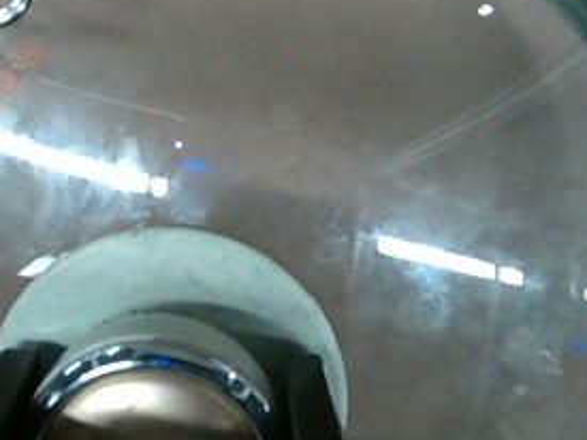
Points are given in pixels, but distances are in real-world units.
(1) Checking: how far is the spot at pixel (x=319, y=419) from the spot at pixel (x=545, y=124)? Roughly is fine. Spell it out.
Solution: one hundred two millimetres
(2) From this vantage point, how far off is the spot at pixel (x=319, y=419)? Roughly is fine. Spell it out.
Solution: one hundred forty millimetres
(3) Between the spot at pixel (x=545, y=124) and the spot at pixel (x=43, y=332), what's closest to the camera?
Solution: the spot at pixel (x=43, y=332)
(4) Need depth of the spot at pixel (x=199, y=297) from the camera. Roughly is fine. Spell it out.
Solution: one hundred sixty-one millimetres
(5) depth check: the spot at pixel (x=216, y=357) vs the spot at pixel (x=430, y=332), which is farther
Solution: the spot at pixel (x=430, y=332)
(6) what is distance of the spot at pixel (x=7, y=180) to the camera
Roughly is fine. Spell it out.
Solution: one hundred ninety-eight millimetres
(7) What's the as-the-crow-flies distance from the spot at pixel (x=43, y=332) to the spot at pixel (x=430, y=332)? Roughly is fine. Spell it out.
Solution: one hundred millimetres
